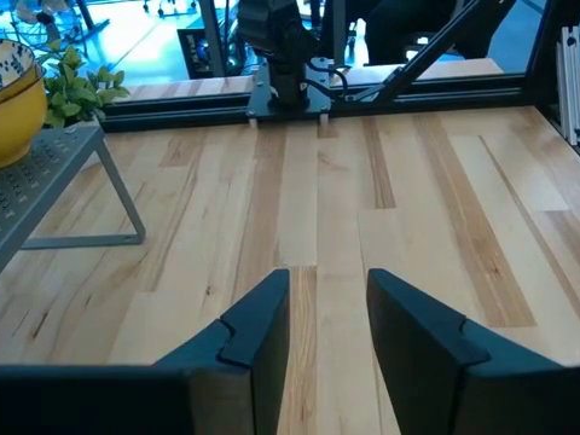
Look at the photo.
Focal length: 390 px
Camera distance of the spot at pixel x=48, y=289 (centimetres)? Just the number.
39.1
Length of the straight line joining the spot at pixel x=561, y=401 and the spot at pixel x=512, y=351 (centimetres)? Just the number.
2.4
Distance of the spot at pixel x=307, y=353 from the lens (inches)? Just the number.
12.2
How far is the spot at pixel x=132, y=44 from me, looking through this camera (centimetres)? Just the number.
360.6
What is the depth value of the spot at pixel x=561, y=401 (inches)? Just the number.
1.5
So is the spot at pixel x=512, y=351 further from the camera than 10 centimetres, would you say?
No
